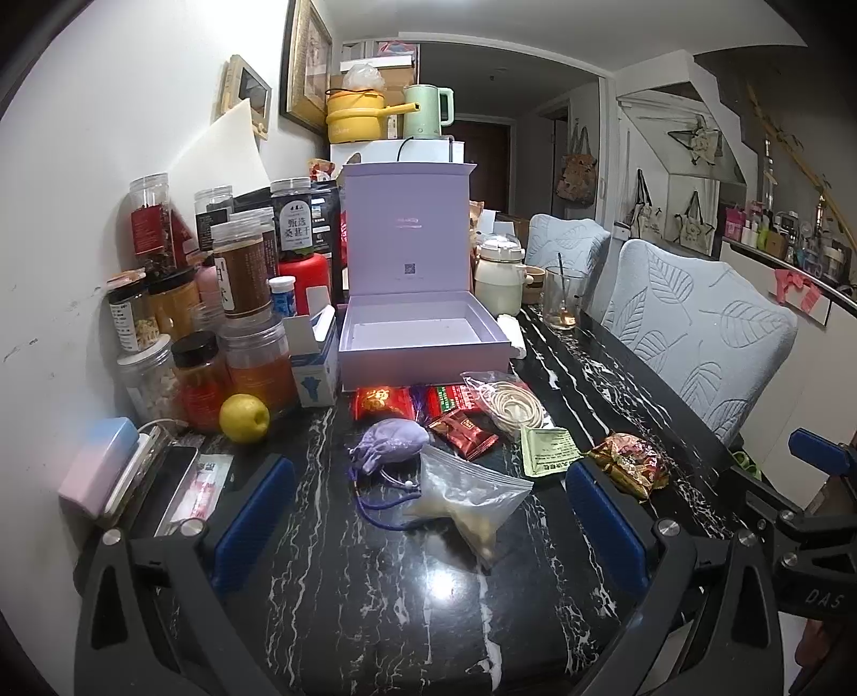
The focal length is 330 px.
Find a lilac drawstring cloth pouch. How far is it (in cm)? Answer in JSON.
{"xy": [389, 445], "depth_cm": 28.8}
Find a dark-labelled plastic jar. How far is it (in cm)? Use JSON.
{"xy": [292, 222], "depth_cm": 38.6}
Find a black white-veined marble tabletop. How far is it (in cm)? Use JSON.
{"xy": [375, 600], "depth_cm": 18.4}
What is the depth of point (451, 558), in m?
0.217
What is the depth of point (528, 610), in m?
0.173
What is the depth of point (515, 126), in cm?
314.0
